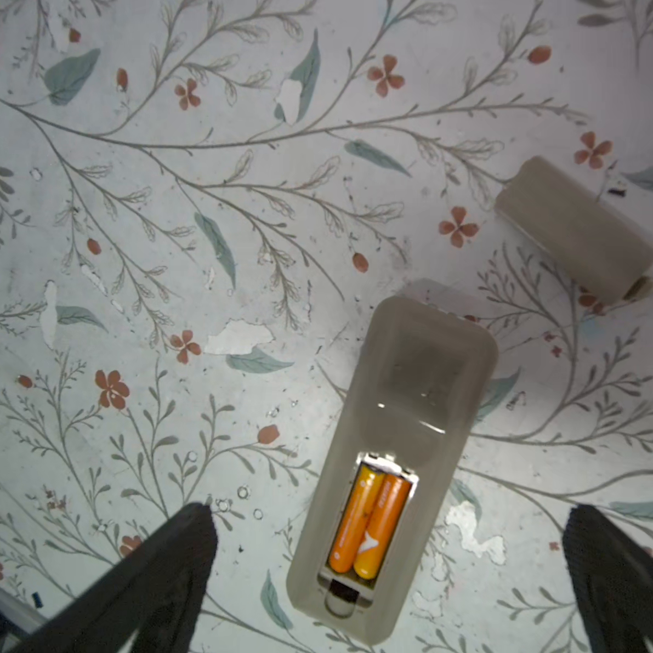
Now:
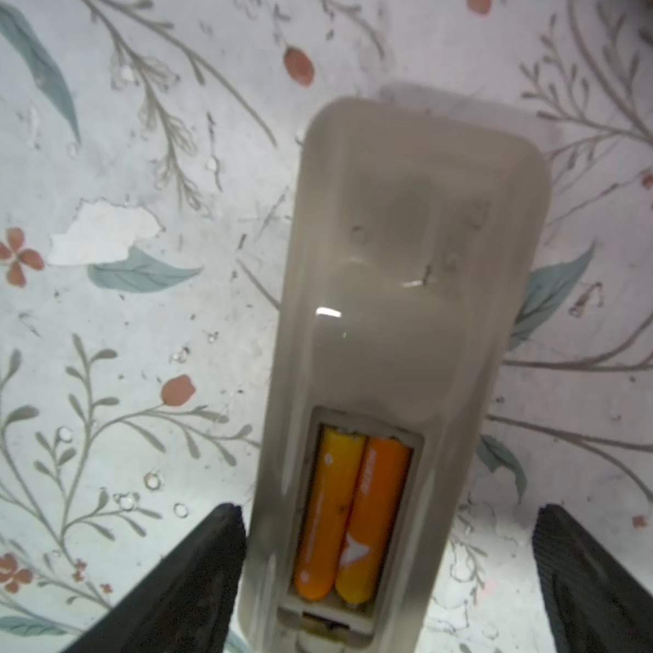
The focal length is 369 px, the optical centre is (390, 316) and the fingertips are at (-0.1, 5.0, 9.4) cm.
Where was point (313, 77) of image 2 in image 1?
[367, 268]
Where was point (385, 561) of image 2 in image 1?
[386, 553]
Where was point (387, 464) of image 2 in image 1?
[396, 491]
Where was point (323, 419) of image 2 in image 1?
[364, 459]
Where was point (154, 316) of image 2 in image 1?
[261, 387]
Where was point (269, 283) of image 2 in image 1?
[332, 375]
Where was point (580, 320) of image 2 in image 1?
[512, 412]
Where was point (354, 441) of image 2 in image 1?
[378, 475]
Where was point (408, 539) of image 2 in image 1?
[402, 538]
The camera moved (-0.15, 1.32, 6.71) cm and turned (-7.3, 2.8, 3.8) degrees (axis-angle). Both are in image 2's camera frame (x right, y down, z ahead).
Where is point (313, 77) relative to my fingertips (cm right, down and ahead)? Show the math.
Same point in image 1: (367, 268)
Lens distortion: small
Without the rotation = (367, 268) rotated by (7.3, -2.8, -3.8) degrees = (343, 221)
Parallax in y = 221 - 77 = 144 px
Pixels from centre = 221 - 316 = -95 px
Depth = (focal length · move down - pixels from centre · move ahead) / parallax = (369 · 1.32 - (-95) · 6.71) / 144 = (487.08 - (-637.45)) / 144 = 1124.53 / 144 = 7.8 cm
Right of the camera ≈ -1.6 cm
Down from the camera ≈ -4.7 cm
From the fingertips = (right, down, depth) - fingertips = (-1.6, -4.7, 7.8) - (-0.1, 5.0, 9.4) = (-1.5, -9.7, -1.6) cm
Between the fingers? no
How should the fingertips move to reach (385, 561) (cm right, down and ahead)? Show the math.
Same point in image 1: (386, 553)
Lens distortion: small, but non-square pixels can throw off triangulation
Estimated depth ≈ 8.6 cm
Right of the camera ≈ -0.1 cm
Down from the camera ≈ 5.3 cm
From the fingertips = (right, down, depth) - fingertips = (-0.1, 5.3, 8.6) - (-0.1, 5.0, 9.4) = (0.0, 0.3, -0.8) cm
Between the fingers? yes
